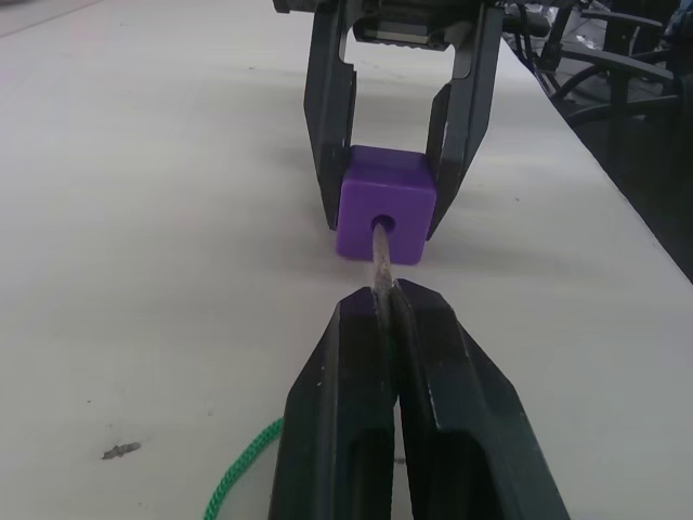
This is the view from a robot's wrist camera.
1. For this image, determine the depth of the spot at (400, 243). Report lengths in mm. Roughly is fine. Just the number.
134
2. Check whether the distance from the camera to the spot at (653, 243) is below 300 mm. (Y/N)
Y.
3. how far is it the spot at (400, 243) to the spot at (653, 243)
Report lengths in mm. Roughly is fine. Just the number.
109
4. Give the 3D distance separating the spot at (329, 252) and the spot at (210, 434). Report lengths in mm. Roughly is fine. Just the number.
69
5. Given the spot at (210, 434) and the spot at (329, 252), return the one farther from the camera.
spot at (329, 252)
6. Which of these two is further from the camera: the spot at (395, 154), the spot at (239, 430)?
spot at (395, 154)
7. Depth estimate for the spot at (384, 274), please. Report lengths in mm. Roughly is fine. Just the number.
103
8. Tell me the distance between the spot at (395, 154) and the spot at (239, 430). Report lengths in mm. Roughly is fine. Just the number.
95
